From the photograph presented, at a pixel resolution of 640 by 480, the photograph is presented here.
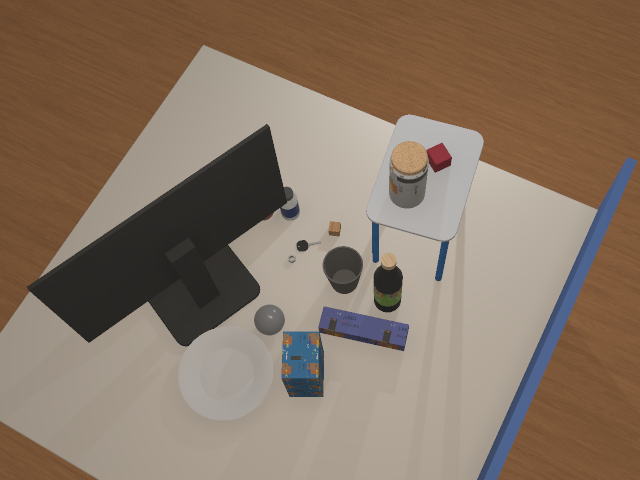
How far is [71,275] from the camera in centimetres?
140.3

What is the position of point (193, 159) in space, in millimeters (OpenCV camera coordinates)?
(-307, -195, 1959)

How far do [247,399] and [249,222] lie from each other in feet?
1.225

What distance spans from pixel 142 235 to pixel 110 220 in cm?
48.7

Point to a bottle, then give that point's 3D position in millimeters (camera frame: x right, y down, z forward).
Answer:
(290,206), at (-66, -75, 1811)

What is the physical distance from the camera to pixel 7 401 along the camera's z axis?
1746 mm

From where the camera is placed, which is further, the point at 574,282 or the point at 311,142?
the point at 311,142

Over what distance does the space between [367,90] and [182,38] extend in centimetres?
69.9

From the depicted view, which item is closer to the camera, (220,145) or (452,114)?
(220,145)

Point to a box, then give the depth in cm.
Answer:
(303, 364), 157.4 cm

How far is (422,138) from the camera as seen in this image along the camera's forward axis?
1642 mm

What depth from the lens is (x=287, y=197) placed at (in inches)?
70.38

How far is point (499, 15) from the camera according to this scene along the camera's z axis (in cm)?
282.9

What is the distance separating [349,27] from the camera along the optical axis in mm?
2851

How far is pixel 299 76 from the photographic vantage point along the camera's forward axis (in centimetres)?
278.1

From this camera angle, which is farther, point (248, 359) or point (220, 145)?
point (220, 145)

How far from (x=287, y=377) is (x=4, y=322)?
129.3 cm

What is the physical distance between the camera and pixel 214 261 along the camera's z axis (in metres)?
1.836

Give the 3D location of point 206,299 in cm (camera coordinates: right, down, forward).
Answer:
(-25.0, 13.1, 177.5)
